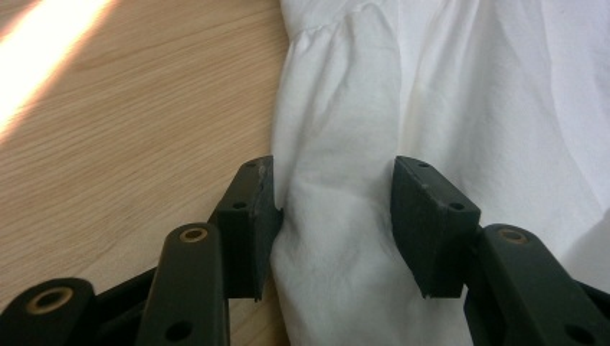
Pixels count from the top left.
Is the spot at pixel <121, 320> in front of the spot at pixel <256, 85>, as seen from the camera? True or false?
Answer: true
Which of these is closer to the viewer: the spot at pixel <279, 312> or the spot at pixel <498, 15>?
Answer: the spot at pixel <279, 312>
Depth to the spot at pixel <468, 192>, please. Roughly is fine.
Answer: 10 cm
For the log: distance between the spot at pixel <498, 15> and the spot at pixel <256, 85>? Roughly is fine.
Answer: 12 cm
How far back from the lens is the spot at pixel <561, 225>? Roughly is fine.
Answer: 10 cm
